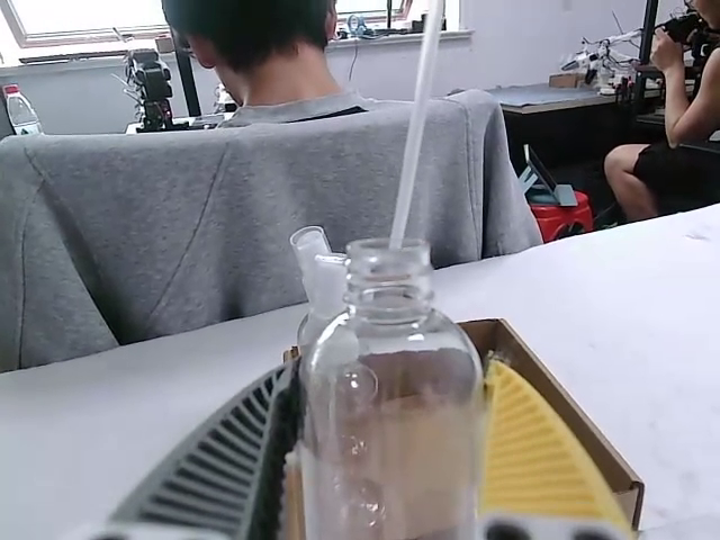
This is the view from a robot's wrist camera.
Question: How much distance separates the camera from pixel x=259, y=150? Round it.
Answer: 17 inches

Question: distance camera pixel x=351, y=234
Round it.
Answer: 19 inches

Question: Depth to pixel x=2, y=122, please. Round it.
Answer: 61 inches

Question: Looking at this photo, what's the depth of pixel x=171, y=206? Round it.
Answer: 17 inches

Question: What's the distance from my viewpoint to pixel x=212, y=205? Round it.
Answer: 18 inches

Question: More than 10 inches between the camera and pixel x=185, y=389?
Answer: yep

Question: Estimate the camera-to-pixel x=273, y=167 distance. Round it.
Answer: 18 inches

